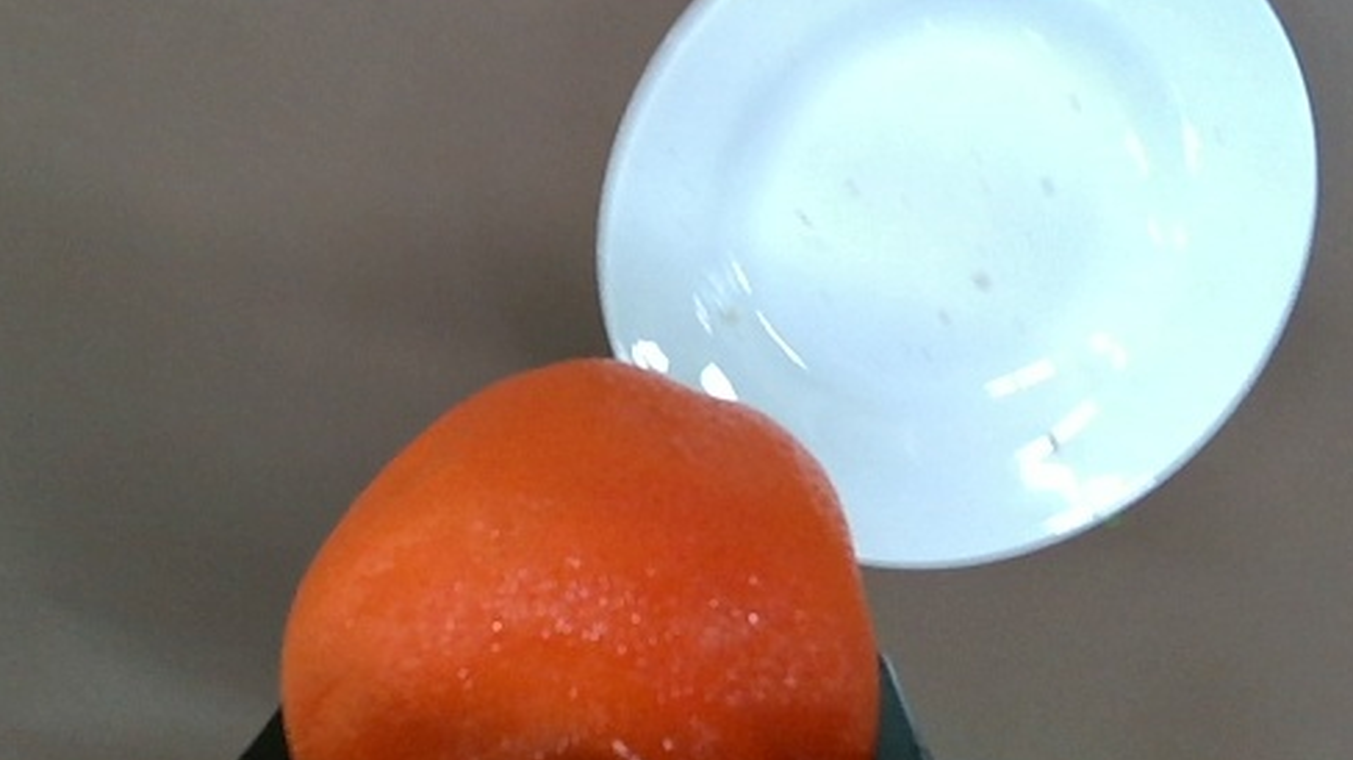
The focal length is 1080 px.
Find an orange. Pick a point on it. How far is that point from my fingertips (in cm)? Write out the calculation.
Where the fingertips would meet: at (601, 698), depth ≈ 16.4 cm
Orange: at (583, 639), depth ≈ 11.2 cm
Ahead = object depth - fingertip depth = 11.2 - 16.4 = -5.2 cm
Right of the fingertips ≈ 0.1 cm
Down from the fingertips ≈ -2.6 cm
Distance = sqrt(ahead^2 + right^2 + down^2) = sqrt((-5.2)^2 + 0.1^2 + (-2.6)^2) = 5.8 cm
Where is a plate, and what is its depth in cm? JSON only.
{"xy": [966, 184], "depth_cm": 34.5}
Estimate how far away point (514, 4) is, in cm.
32.3
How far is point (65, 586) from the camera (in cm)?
37.6
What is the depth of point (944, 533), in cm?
36.3
